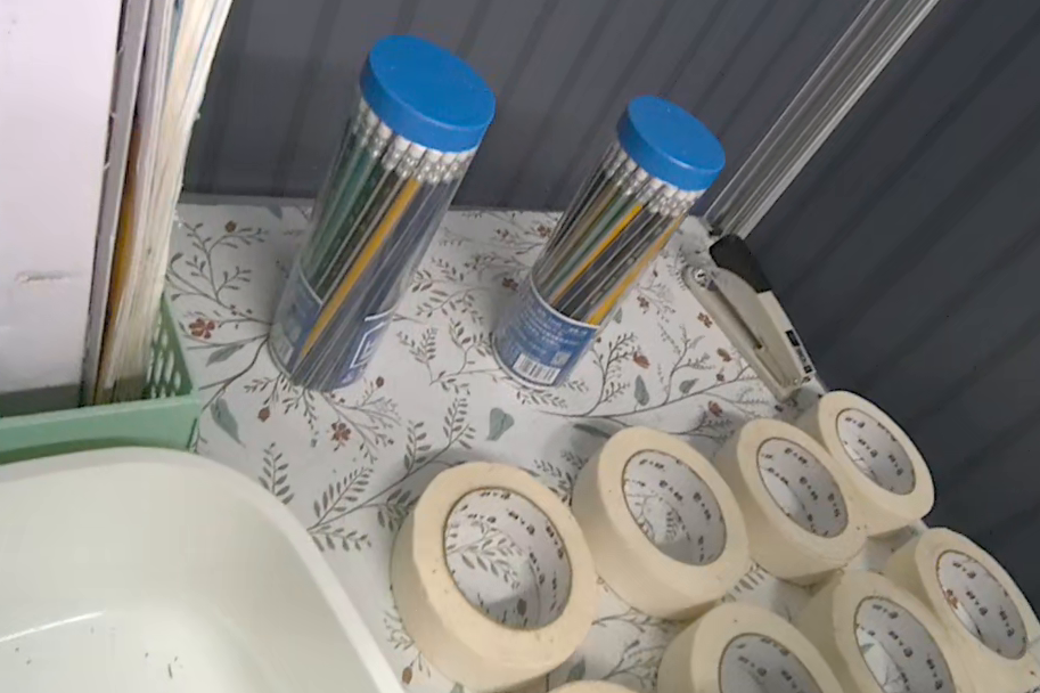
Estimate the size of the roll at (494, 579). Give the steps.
Physical size: about 11.5 cm
Edge pixels: (457, 467), (528, 680)
Size in pixels = sqrt((528 - 457)^2 + (680 - 467)^2) = 225 px
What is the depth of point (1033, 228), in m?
0.647
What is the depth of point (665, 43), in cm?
66.3
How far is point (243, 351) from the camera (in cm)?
48.1
